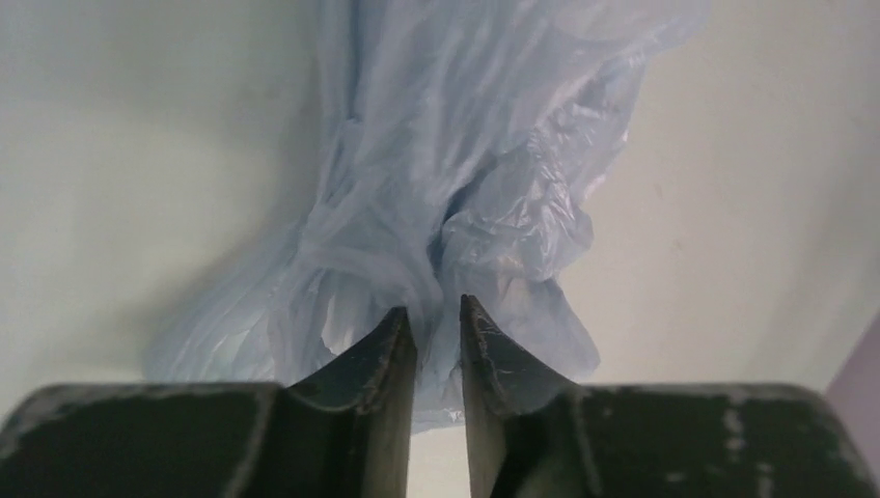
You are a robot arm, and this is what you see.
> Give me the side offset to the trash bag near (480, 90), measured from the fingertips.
1.7 centimetres right
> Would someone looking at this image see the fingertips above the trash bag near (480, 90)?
no
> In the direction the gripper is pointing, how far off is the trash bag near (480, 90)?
7.6 centimetres
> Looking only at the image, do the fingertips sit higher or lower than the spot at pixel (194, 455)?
higher
